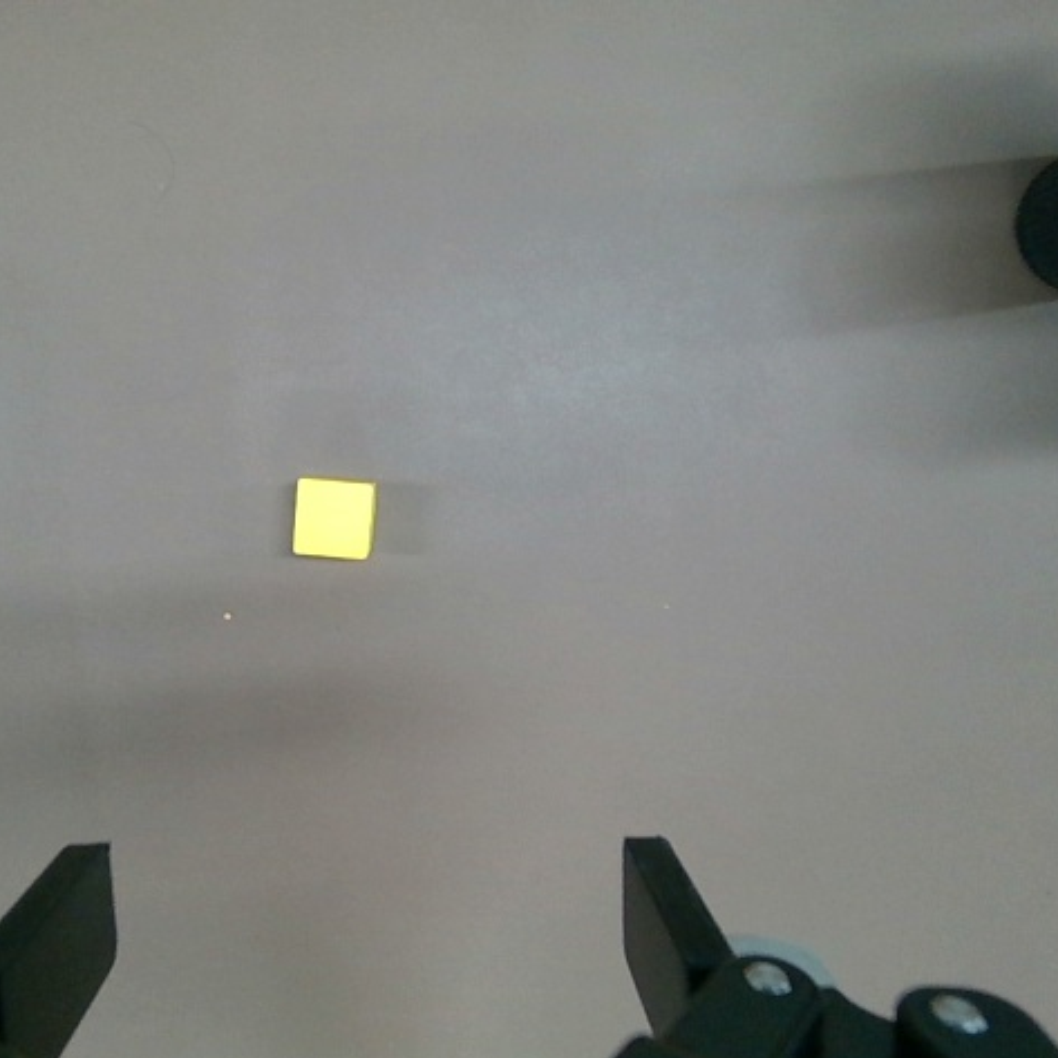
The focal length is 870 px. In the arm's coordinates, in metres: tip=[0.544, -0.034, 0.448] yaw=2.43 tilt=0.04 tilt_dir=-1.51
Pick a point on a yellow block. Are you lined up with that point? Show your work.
Yellow block: pixel (334, 508)
Spot straight below the gripper: (424, 570)
Error right in the picture ≈ -0.054 m
Error up in the picture ≈ 0.047 m
Picture right, in the arm's axes = (cos(yaw), sin(yaw)) = (cos(2.43), sin(2.43)) = (-0.757, 0.653)
Picture up, in the arm's axes = (-sin(yaw), cos(yaw)) = (-0.653, -0.757)
Move = error right × picture right + error up × picture up = -0.054 × (-0.757, 0.653) + 0.047 × (-0.653, -0.757) = (0.010, -0.071) m
Goal = tip + move = (0.544, -0.034) + (0.010, -0.071) = (0.554, -0.105) m
Distance to move = √(0.010² + (-0.071)²) = 0.072 m
Lined up (within 0.02 m)? 0.072 ≥ 0.02, so no
